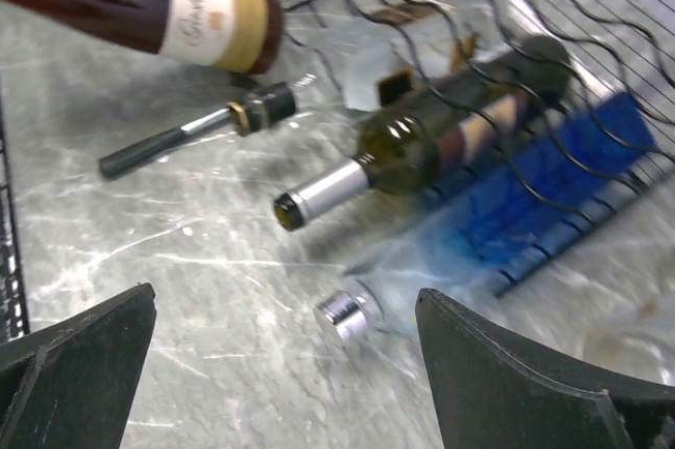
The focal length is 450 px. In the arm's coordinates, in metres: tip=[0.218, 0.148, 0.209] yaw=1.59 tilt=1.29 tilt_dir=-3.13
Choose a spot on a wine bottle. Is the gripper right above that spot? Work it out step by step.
Wine bottle: at (424, 137)
Going straight down, the gripper lands at: (278, 377)
Offset right in the image: about 0.104 m
Offset up in the image: about 0.165 m
Image right, in the arm's axes = (cos(yaw), sin(yaw)) = (cos(1.59), sin(1.59)) = (-0.019, 1.000)
Image up, in the arm's axes = (-sin(yaw), cos(yaw)) = (-1.000, -0.019)
Move = offset right * image right + offset up * image up = 0.104 * (-0.019, 1.000) + 0.165 * (-1.000, -0.019) = (-0.167, 0.101) m
Target = tip + move = (0.218, 0.148) + (-0.167, 0.101) = (0.051, 0.249) m
Length of the move = sqrt((-0.167)^2 + 0.101^2) = 0.195 m
Lined up (within 0.02 m)? 0.195 >= 0.02, so no
